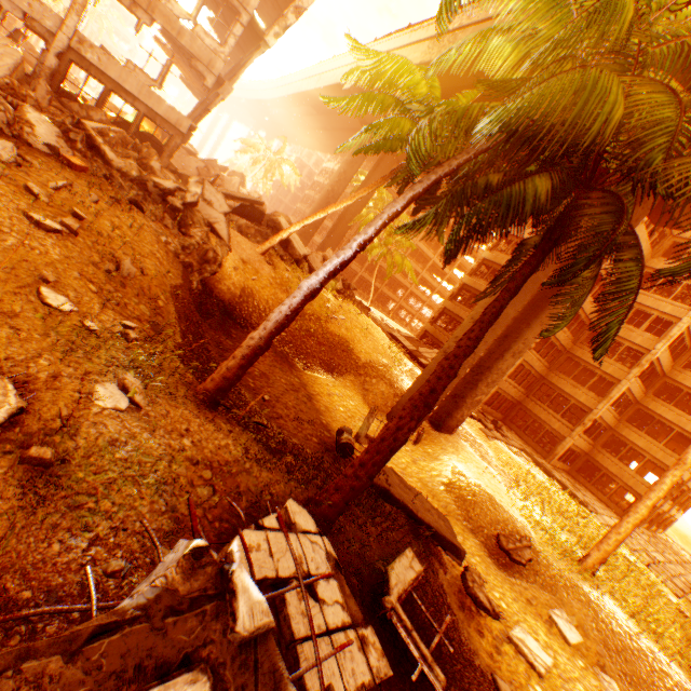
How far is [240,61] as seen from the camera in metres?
20.4

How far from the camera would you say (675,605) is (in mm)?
15898

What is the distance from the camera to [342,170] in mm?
33250

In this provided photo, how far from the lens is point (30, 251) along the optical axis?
213 inches

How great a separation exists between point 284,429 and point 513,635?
7551mm

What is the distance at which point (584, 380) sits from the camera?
37250 mm

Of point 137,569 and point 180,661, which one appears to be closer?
point 180,661

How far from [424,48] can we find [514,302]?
59.6 ft

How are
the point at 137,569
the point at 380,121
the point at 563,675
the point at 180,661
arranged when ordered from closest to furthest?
the point at 180,661 < the point at 137,569 < the point at 563,675 < the point at 380,121

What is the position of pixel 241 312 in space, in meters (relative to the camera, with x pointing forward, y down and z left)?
(14.60, -1.39, 4.40)

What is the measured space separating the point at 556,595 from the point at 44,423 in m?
14.5

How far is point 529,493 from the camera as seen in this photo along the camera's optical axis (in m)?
17.2

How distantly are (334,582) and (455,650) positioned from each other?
427cm

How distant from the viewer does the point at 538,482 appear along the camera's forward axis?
2028 centimetres

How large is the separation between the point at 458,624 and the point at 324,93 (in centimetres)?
4388

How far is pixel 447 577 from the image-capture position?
344 inches

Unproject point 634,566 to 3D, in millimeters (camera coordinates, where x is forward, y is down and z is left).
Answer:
(17359, 11094, -14511)

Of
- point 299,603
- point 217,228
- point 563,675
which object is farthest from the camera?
point 217,228

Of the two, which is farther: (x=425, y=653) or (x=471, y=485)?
(x=471, y=485)

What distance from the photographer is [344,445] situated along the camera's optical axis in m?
10.2

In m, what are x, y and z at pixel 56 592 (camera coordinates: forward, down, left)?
(2.71, 1.93, 2.26)

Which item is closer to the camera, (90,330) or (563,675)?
(90,330)

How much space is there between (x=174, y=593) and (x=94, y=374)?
3.52 m
